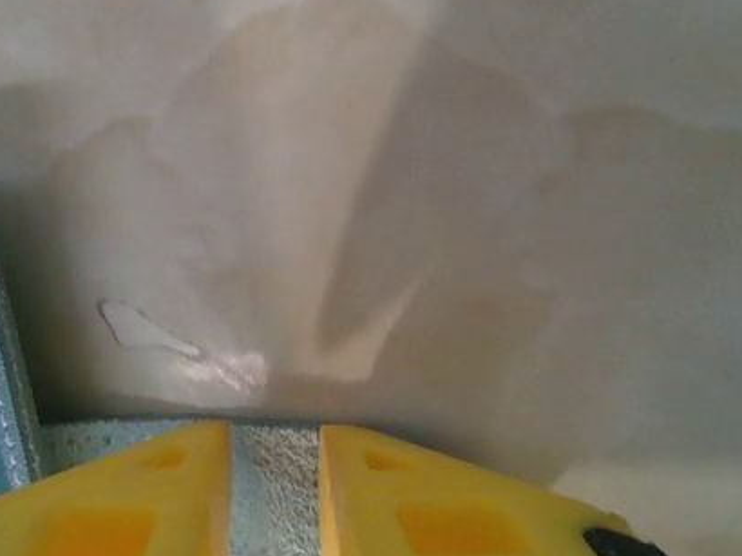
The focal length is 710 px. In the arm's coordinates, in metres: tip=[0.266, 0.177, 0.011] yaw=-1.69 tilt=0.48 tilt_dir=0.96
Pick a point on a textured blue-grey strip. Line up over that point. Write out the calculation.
Textured blue-grey strip: at (279, 460)
Going straight down, the gripper lands at: (294, 443)
Error right in the image ≈ -0.002 m
Error up in the image ≈ -0.003 m
Image right, in the arm's axes = (cos(yaw), sin(yaw)) = (cos(-1.69), sin(-1.69)) = (-0.119, -0.993)
Image up, in the arm's axes = (-sin(yaw), cos(yaw)) = (0.993, -0.119)
Move = error right · image right + error up · image up = -0.002 · (-0.119, -0.993) + (-0.003) · (0.993, -0.119) = (-0.003, 0.002) m
New position = tip + move = (0.266, 0.177) + (-0.003, 0.002) = (0.263, 0.179) m
Length of the move = √((-0.003)² + 0.002²) = 0.004 m
Lined up before the move (within 0.02 m)? 0.004 < 0.02, so yes
